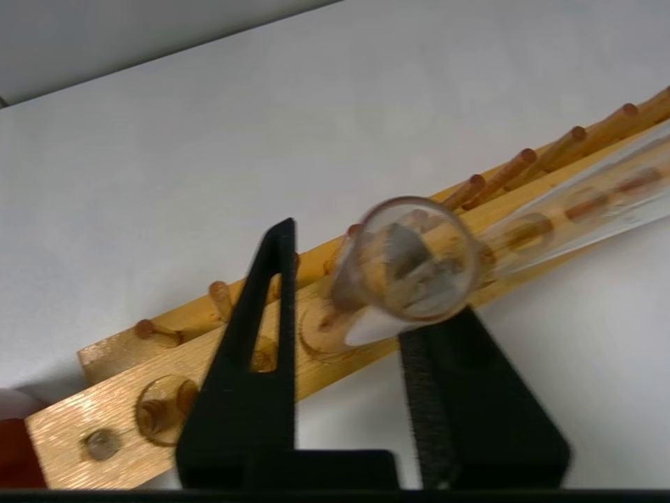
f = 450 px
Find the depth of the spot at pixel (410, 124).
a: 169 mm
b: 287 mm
b
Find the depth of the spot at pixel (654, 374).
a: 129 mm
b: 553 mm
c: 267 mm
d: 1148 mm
c
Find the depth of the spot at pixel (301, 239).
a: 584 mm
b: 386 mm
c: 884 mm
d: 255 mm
d
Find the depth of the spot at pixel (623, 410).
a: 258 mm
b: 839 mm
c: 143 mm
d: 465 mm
a
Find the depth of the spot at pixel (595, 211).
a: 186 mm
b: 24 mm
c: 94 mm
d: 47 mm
a
